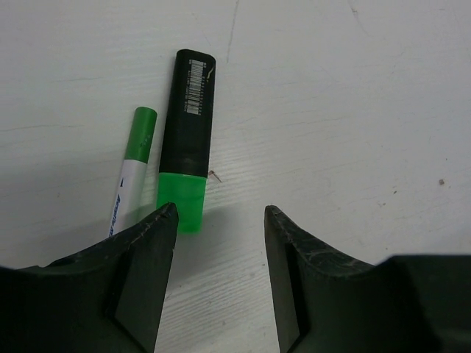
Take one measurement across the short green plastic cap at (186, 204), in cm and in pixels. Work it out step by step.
Real size ≈ 2.6 cm
Endpoints: (156, 201), (203, 206)
Apparent size = √((203 − 156)² + (206 − 201)²) = 47 px
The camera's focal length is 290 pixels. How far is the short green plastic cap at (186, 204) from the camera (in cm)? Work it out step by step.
Depth = focal length × real size / apparent size = 290 × 2.6 / 47 = 16.0 cm
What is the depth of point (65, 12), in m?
0.16
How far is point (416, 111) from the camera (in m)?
0.24
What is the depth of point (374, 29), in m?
0.23
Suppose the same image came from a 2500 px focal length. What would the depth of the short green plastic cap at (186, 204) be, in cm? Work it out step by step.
Depth = focal length × real size / apparent size = 2500 × 2.6 / 47 = 138.3 cm
